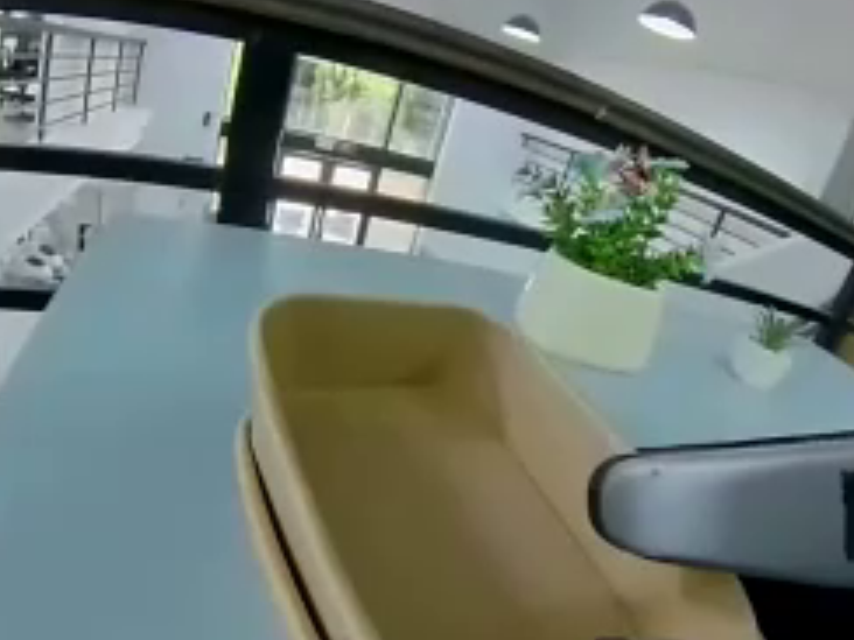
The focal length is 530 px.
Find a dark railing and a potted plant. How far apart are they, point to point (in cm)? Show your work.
Dark railing: at (29, 8), depth ≈ 38.3 cm
Potted plant: at (589, 309), depth ≈ 41.9 cm
Difference across the image ≈ 64.2 cm
Depth difference = 41.9 - 38.3 = 3.6 cm
Total distance = √(difference across the image² + depth difference²) = √(64.2² + 3.6²) = 64.3 cm
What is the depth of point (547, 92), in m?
0.630
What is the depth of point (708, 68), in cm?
460.1
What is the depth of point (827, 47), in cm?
356.2
